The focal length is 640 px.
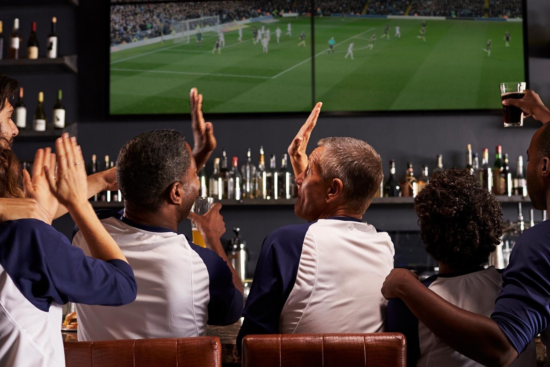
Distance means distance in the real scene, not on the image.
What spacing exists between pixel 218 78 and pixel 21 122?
133cm

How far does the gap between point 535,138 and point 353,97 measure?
8.48 feet

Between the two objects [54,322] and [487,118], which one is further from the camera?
[487,118]

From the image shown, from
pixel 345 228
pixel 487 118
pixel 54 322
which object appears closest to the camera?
pixel 54 322

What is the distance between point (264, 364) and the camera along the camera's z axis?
130 centimetres

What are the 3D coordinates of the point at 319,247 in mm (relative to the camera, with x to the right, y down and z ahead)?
(108, 154, 1540)

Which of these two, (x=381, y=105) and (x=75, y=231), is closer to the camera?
(x=75, y=231)

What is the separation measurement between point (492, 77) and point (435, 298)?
10.4 feet

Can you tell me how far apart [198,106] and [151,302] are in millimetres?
763

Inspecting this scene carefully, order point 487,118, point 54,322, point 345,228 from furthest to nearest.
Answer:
point 487,118 > point 345,228 > point 54,322

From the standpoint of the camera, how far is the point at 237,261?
13.1ft

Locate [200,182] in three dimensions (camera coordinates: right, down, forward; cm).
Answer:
(-49, -1, 420)

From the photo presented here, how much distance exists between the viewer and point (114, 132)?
434cm

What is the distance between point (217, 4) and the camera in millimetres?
4323

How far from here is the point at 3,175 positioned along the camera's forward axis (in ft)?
3.79

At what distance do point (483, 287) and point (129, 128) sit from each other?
3.33 metres

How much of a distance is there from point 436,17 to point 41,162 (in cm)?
348

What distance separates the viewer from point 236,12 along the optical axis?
14.2 ft

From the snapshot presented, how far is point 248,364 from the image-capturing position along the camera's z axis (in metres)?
1.30

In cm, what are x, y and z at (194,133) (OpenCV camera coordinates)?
(-25, -16, 201)

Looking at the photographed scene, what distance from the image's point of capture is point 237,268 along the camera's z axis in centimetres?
401

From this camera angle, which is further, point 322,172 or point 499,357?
point 322,172

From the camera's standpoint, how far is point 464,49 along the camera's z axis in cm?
415
